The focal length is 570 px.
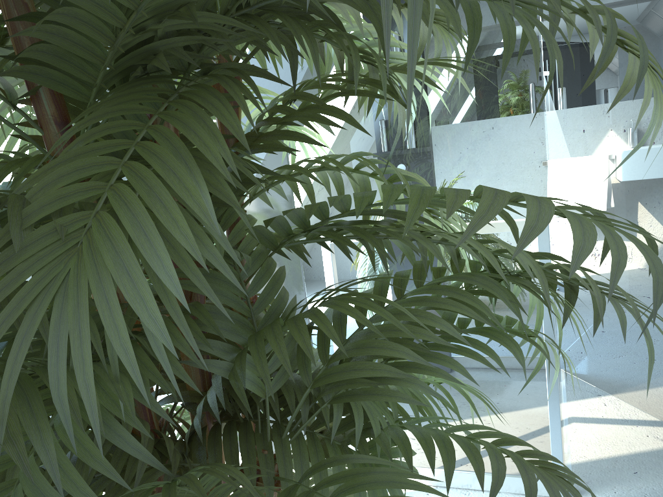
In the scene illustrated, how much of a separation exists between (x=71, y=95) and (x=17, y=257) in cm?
19

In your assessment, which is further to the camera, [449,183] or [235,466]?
[449,183]

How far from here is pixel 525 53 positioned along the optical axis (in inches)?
59.9

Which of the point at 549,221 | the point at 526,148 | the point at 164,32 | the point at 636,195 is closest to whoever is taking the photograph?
the point at 549,221

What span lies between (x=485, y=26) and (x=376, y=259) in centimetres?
73

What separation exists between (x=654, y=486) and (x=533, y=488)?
155 cm

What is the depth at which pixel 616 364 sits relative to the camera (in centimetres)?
226

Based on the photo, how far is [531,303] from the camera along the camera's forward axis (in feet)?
2.45

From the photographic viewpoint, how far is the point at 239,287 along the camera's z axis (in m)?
0.40

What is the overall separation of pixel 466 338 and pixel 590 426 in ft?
5.90

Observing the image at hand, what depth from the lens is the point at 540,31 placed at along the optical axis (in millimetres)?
474

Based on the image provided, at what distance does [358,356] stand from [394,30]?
4.23 ft

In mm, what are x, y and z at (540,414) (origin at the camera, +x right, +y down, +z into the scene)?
(615, 489, 1690)

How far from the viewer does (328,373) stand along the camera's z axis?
0.54m

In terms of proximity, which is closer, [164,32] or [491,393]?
[164,32]

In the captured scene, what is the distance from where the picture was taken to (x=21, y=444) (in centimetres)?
29

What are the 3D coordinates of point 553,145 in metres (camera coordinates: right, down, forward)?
(0.94, -0.44, 2.43)

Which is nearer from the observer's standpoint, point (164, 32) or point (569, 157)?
point (164, 32)

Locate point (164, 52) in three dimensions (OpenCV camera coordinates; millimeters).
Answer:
(-140, -164, 482)

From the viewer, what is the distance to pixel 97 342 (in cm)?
39

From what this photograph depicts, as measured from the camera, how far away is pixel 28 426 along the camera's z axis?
33 centimetres

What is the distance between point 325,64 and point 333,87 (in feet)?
0.94

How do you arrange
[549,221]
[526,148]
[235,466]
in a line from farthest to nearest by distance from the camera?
1. [526,148]
2. [235,466]
3. [549,221]
